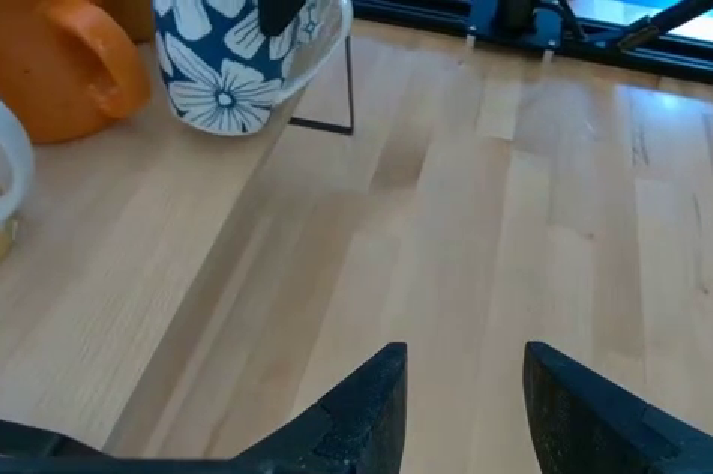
Which way must the orange mug seen at (45,51) move to reach the blue-and-white flowered mug seen at (231,74), left or right? Format: JSON
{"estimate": "right"}
Retreating from the orange mug seen at (45,51): gripper down or up in the image? Format: JSON
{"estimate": "down"}
